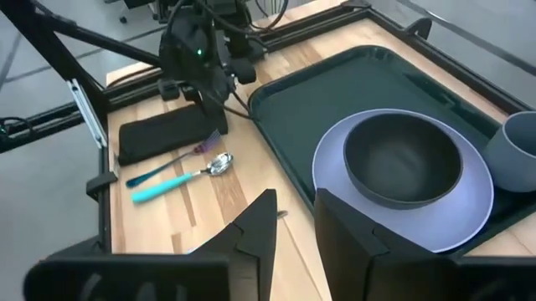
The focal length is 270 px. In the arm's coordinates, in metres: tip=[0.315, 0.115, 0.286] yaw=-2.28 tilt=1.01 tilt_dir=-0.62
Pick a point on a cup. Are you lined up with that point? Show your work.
Cup: at (508, 154)
Spot straight below the gripper: below the image
Offset right in the image ≈ 0.274 m
Offset up in the image ≈ 0.161 m
Image right, in the arm's axes = (cos(yaw), sin(yaw)) = (cos(-2.28), sin(-2.28)) = (-0.651, -0.759)
Image up, in the arm's axes = (-sin(yaw), cos(yaw)) = (0.759, -0.651)
Move = offset right × image right + offset up × image up = 0.274 × (-0.651, -0.759) + 0.161 × (0.759, -0.651) = (-0.056, -0.313) m
Goal = tip + move = (0.315, 0.115) + (-0.056, -0.313) = (0.259, -0.198) m
Distance to move = √((-0.056)² + (-0.313)²) = 0.318 m
Lined up (within 0.02 m)? 0.318 ≥ 0.02, so no
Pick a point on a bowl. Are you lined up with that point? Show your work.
Bowl: at (403, 157)
Spot straight below the gripper: below the image
Offset right in the image ≈ 0.160 m
Offset up in the image ≈ 0.194 m
Image right, in the arm's axes = (cos(yaw), sin(yaw)) = (cos(-2.28), sin(-2.28)) = (-0.651, -0.759)
Image up, in the arm's axes = (-sin(yaw), cos(yaw)) = (0.759, -0.651)
Move = offset right × image right + offset up × image up = 0.160 × (-0.651, -0.759) + 0.194 × (0.759, -0.651) = (0.043, -0.248) m
Goal = tip + move = (0.315, 0.115) + (0.043, -0.248) = (0.358, -0.133) m
Distance to move = √(0.043² + (-0.248)²) = 0.252 m
Lined up (within 0.02 m)? 0.252 ≥ 0.02, so no
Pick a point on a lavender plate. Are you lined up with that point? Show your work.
Lavender plate: at (440, 225)
Spot straight below the gripper: below the image
Offset right in the image ≈ 0.187 m
Offset up in the image ≈ 0.093 m
Image right, in the arm's axes = (cos(yaw), sin(yaw)) = (cos(-2.28), sin(-2.28)) = (-0.651, -0.759)
Image up, in the arm's axes = (-sin(yaw), cos(yaw)) = (0.759, -0.651)
Move = offset right × image right + offset up × image up = 0.187 × (-0.651, -0.759) + 0.093 × (0.759, -0.651) = (-0.051, -0.202) m
Goal = tip + move = (0.315, 0.115) + (-0.051, -0.202) = (0.264, -0.087) m
Distance to move = √((-0.051)² + (-0.202)²) = 0.208 m
Lined up (within 0.02 m)? 0.208 ≥ 0.02, so no
